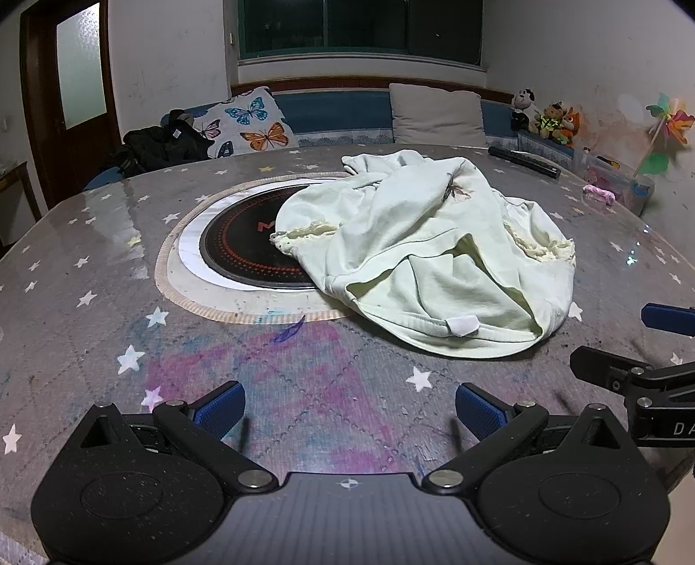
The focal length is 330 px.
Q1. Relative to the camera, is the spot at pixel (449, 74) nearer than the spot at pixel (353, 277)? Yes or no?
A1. No.

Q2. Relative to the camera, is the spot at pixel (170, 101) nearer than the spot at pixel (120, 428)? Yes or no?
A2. No.

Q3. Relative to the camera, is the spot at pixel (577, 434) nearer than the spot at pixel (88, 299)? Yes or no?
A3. Yes.

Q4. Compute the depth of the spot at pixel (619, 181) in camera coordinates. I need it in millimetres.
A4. 1066

